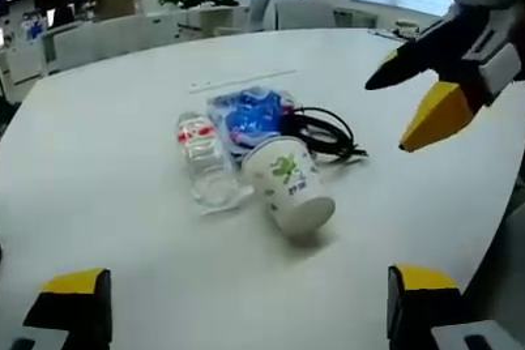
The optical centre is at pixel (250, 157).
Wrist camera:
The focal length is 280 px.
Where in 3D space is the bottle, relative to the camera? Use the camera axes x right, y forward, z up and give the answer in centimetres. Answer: (-3.6, 30.9, -4.7)
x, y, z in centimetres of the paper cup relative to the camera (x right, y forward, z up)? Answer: (2.9, 24.7, -1.9)
